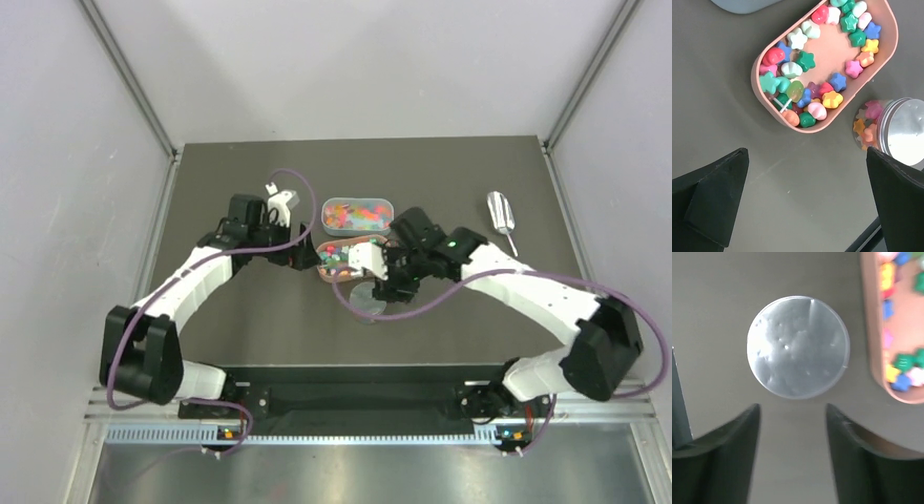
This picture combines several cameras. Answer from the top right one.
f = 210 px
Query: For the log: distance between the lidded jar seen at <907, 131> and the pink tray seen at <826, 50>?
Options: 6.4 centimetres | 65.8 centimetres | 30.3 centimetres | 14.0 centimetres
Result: 14.0 centimetres
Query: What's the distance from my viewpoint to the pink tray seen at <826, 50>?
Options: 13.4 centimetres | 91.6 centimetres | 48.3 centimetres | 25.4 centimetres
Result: 25.4 centimetres
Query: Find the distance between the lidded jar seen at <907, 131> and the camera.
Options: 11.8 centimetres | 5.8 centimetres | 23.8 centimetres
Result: 23.8 centimetres
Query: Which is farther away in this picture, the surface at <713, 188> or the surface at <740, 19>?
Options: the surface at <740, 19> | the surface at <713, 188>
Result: the surface at <740, 19>
